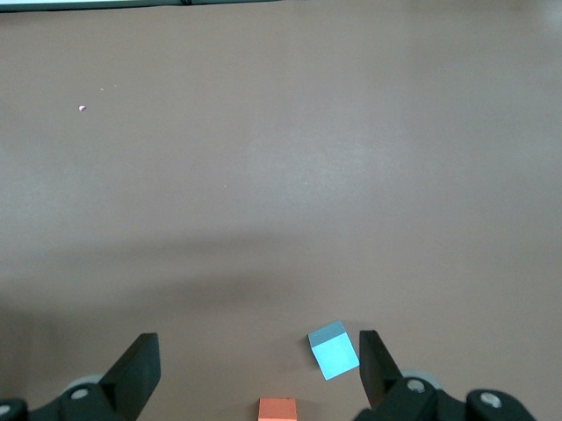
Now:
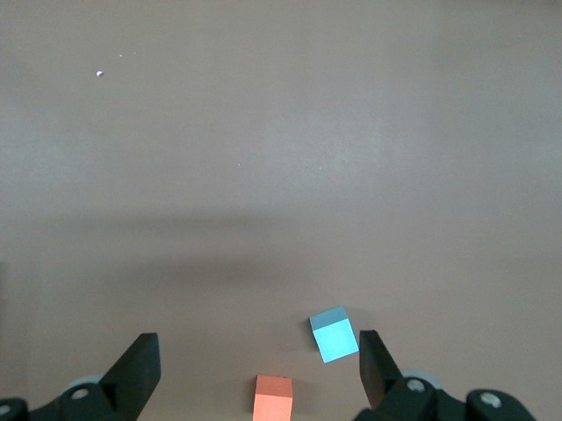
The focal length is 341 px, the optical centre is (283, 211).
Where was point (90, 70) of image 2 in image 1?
[73, 105]
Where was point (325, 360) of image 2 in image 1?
[326, 377]
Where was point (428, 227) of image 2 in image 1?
[419, 233]
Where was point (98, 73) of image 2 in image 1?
[81, 107]
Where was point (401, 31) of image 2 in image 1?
[373, 44]
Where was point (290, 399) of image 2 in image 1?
[294, 420]
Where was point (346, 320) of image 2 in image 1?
[344, 334]
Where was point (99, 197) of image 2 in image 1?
[88, 229]
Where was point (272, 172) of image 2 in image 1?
[259, 191]
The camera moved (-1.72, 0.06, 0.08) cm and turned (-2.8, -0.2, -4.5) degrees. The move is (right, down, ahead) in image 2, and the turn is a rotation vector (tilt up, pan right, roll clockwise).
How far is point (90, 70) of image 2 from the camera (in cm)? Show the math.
Match in image 1: (73, 105)
Lens distortion: small
Corrected for the turn = (73, 105) rotated by (2.8, 0.2, 4.5) degrees = (81, 70)
Shift in x = 81 − 90 = -9 px, too small to triangulate
Depth ≈ 55.1 cm
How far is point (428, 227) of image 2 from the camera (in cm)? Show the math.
Match in image 1: (419, 233)
Lens distortion: small
Corrected for the turn = (419, 233) rotated by (2.8, 0.2, 4.5) degrees = (419, 227)
Shift in x = 419 − 428 = -9 px, too small to triangulate
Depth ≈ 58.7 cm
